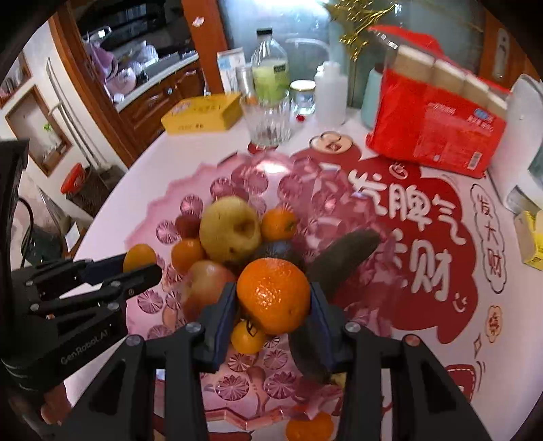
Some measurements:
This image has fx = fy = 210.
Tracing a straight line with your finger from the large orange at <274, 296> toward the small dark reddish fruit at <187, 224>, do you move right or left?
left
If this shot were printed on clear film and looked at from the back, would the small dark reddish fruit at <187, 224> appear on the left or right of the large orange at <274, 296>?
right
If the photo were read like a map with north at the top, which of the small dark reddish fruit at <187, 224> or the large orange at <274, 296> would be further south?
the large orange
